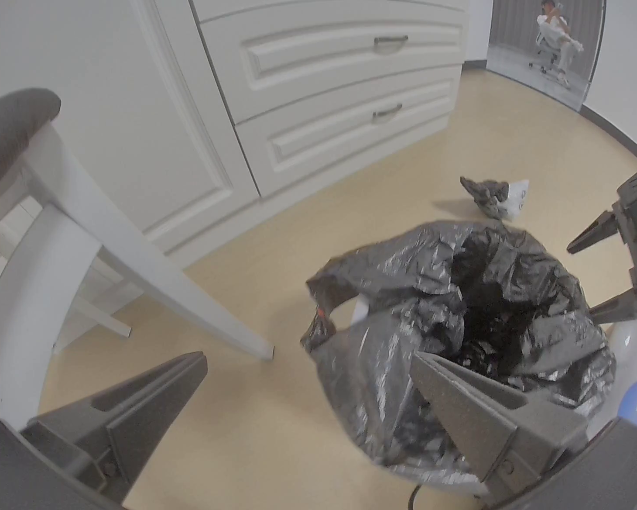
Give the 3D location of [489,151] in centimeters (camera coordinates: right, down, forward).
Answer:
(62.3, -36.5, 65.8)

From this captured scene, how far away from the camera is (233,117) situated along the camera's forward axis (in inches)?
13.43

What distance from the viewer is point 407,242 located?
0.616ft

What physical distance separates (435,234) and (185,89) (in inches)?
15.61

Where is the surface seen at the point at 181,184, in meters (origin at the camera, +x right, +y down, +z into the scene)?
(-0.256, -0.130, 0.368)

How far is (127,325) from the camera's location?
42.3 cm

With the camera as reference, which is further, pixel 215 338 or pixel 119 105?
pixel 215 338

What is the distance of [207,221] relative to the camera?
458mm

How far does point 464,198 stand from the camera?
544 mm

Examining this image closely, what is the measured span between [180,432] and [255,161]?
0.549 meters

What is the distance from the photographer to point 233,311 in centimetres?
44.4

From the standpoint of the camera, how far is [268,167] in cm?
45.7

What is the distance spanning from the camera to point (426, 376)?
81mm

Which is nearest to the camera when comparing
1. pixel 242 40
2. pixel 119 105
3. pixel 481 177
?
pixel 119 105

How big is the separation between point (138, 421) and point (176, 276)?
0.135 metres

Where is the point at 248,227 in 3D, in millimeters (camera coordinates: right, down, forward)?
(-177, -69, 557)

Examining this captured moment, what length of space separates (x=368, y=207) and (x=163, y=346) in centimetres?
58.5

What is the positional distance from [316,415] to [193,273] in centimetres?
41.4

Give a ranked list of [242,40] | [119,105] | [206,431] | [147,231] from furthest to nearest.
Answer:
[147,231] → [206,431] → [242,40] → [119,105]

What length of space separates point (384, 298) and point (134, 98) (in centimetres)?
41.7

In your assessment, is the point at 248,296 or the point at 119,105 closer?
the point at 119,105

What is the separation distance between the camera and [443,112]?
67.6 centimetres

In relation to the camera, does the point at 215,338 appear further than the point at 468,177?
No
